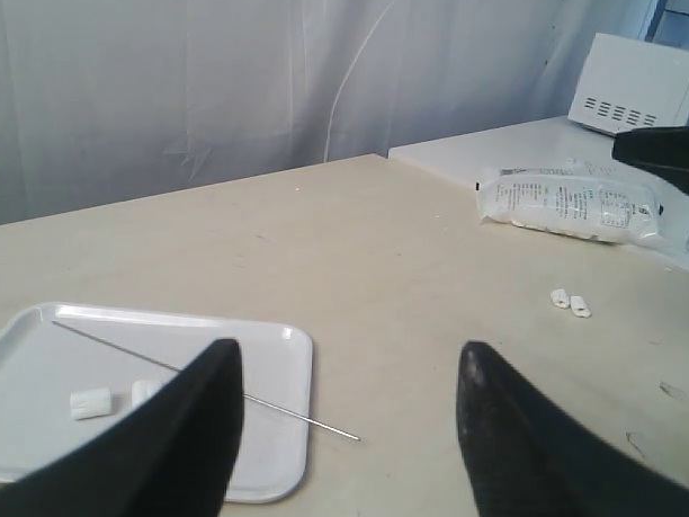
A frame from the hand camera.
### What distance is the white box at x=640, y=85 from the camera at, in inches? Leave out the unit.
55.7

### Estimate depth: the spot at x=402, y=224. Use inches. Leave out the unit.
32.1

### I'm wondering how far the white box at x=640, y=85 is from the white plastic bag at x=570, y=205. Use inches. Leave out the unit.
31.6

